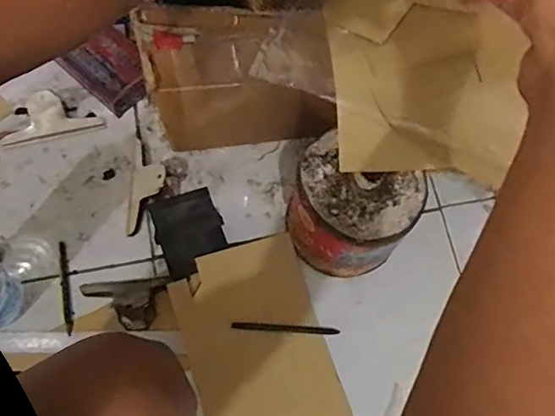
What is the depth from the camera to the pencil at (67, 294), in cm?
73.1
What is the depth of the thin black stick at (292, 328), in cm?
72.6
